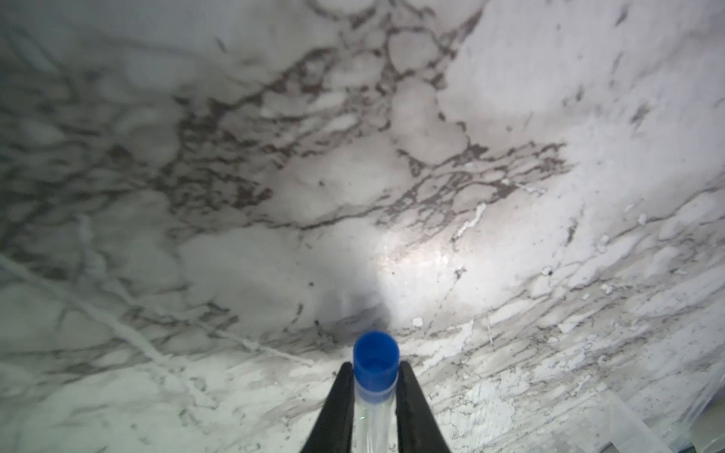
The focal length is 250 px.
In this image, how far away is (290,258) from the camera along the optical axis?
7.8cm

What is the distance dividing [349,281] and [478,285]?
0.053 meters

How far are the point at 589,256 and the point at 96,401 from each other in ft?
0.631

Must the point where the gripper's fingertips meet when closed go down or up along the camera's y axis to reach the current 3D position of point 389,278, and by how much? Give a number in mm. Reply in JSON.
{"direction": "up", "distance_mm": 36}

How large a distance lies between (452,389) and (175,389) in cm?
12.1

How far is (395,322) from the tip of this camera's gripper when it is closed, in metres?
0.021

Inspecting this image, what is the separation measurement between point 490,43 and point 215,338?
0.115 metres

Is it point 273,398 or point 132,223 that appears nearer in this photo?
point 132,223

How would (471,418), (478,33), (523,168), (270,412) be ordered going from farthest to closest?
(471,418) → (270,412) → (523,168) → (478,33)

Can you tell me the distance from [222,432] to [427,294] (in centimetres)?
10.0

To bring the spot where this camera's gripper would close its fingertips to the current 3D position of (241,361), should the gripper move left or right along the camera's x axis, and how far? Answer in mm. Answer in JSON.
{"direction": "left", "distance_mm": 47}

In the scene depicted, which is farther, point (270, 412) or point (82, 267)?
point (270, 412)

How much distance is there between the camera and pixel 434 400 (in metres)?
0.132

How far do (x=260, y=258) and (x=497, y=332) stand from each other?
0.353ft

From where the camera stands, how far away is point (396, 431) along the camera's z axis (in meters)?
0.133

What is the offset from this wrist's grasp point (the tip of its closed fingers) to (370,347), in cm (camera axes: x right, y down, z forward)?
(0.0, -1.4, -0.7)

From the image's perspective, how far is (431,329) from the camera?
107 millimetres

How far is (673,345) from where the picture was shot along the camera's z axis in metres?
0.173

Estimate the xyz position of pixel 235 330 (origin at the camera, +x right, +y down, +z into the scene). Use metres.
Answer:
(-0.046, 0.030, 0.084)

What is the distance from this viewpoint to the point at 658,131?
0.089 metres

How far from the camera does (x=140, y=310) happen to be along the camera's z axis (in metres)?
0.074

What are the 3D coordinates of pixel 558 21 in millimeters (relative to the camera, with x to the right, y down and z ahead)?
(48, -52, 66)

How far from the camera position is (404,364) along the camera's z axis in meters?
0.091

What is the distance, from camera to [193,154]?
0.060 meters

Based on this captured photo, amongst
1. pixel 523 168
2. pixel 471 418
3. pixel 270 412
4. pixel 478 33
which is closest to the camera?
pixel 478 33

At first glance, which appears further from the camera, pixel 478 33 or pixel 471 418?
pixel 471 418

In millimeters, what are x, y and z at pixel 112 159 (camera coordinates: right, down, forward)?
(-59, -15, 57)
